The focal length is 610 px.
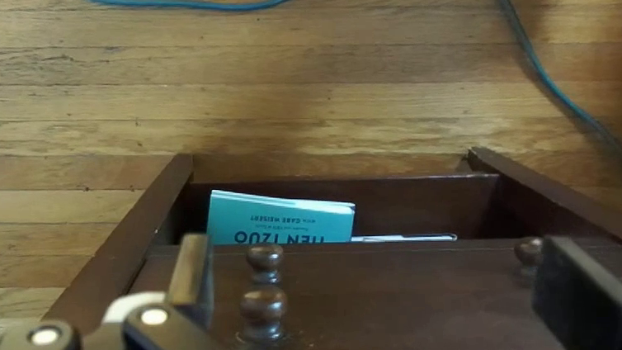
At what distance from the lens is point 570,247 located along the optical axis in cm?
14.8

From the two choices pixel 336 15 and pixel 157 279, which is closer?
pixel 157 279

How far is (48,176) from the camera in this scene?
890mm

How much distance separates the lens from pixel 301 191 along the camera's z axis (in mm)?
738

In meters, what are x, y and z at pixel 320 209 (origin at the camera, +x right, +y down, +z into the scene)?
(0.010, 0.038, 0.680)

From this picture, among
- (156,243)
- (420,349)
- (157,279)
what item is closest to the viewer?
(420,349)

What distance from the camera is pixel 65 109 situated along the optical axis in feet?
2.856

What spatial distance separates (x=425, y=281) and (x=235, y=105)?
541 mm

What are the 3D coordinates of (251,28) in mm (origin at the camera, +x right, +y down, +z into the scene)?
(-86, -209, 863)

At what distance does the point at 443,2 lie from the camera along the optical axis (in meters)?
0.874

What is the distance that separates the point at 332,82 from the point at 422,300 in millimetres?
555

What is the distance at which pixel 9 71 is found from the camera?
0.854m

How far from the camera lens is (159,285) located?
408mm

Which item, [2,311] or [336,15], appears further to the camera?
[2,311]

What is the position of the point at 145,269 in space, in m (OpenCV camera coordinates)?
(-0.122, 0.070, 0.437)

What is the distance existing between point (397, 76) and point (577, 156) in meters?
0.295

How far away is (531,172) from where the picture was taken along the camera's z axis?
72.8cm

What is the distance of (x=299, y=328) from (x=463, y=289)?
12.0cm

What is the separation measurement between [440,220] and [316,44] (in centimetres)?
30.8

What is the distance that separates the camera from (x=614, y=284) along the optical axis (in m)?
0.135

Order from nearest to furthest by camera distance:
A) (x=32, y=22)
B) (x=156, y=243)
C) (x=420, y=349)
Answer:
(x=420, y=349) → (x=156, y=243) → (x=32, y=22)

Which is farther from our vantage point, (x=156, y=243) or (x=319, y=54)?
(x=319, y=54)

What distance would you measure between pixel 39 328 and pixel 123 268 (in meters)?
0.343
